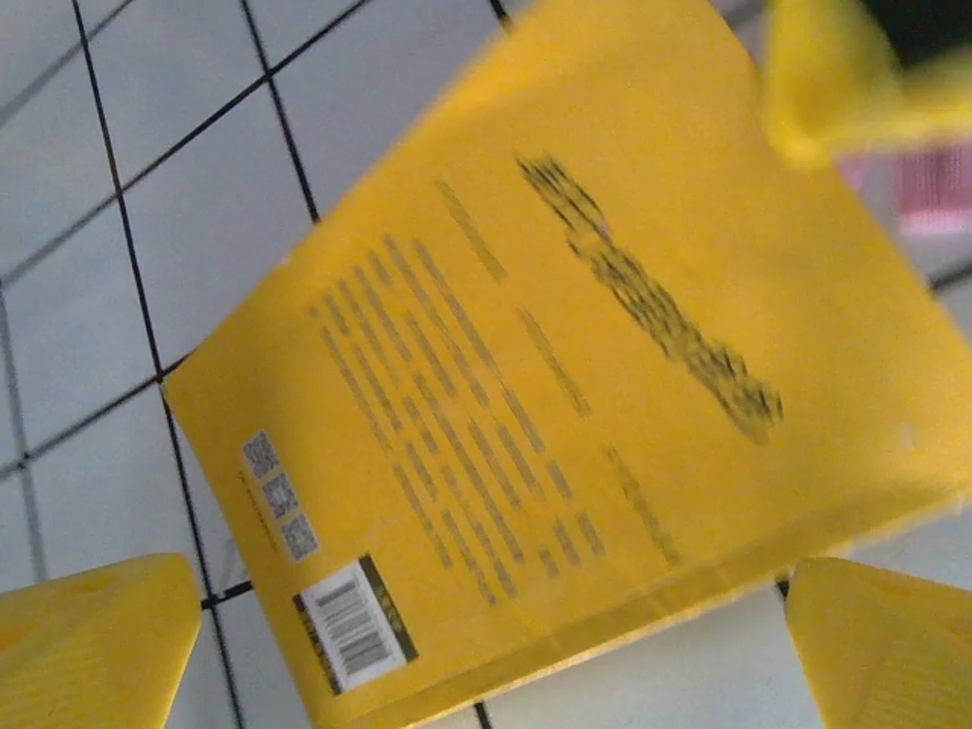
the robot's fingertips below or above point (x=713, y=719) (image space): above
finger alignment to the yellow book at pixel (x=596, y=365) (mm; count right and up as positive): (+26, +7)
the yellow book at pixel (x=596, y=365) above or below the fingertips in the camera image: above
